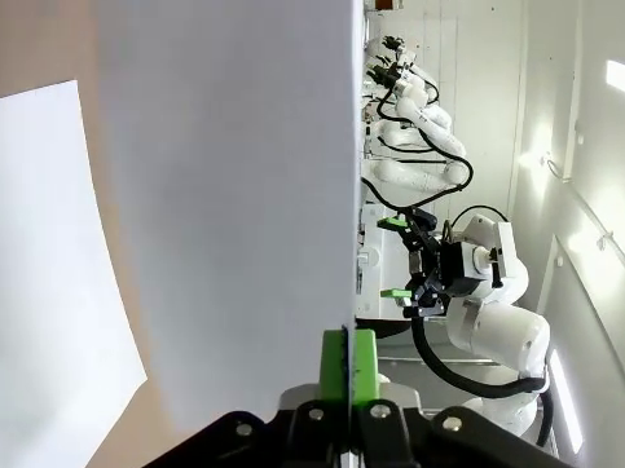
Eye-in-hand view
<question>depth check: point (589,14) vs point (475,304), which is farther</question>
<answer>point (589,14)</answer>
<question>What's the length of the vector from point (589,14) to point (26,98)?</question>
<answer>approx. 3746 mm</answer>
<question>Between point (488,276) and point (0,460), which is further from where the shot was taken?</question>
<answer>point (488,276)</answer>
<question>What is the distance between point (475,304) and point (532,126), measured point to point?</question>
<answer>approx. 4325 mm</answer>
